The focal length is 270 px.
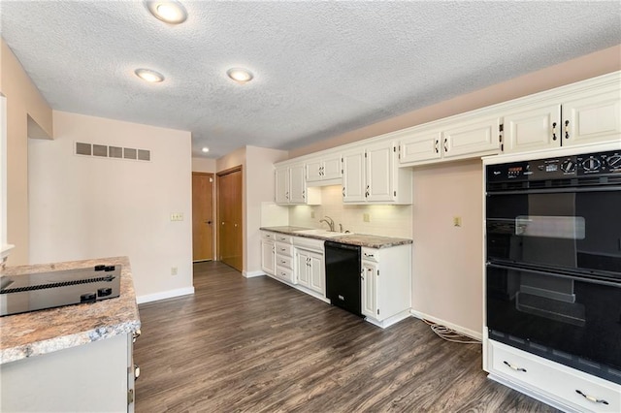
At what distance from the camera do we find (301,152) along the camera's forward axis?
205 inches

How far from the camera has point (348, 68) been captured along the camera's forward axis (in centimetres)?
223

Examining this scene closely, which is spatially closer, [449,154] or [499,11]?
[499,11]

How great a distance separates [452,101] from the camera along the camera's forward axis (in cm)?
288

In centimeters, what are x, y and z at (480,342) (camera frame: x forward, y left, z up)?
(262, -167, -134)

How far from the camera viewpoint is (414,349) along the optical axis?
2533 mm

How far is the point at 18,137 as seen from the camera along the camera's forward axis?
2123 mm

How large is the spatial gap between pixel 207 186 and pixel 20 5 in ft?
16.8

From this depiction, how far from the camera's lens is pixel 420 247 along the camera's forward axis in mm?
3197

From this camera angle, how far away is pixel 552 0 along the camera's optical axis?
1506 millimetres

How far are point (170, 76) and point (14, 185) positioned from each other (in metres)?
1.48

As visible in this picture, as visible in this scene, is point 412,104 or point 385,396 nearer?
point 385,396

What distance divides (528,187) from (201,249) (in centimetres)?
636

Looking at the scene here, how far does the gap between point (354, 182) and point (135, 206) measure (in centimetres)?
304

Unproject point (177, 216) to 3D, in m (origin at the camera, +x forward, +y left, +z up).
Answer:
(4.04, 2.02, -0.15)

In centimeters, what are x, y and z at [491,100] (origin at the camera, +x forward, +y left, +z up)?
(257, -174, 102)

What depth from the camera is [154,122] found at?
3.67 meters

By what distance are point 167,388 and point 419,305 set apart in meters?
2.68

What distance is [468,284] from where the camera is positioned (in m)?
2.76

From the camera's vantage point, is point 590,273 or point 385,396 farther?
point 385,396

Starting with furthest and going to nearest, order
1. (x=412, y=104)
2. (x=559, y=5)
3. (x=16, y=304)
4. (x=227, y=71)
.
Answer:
1. (x=412, y=104)
2. (x=227, y=71)
3. (x=559, y=5)
4. (x=16, y=304)

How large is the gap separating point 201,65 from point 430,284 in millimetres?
3209

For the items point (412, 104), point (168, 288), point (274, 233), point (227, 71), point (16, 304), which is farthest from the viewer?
point (274, 233)
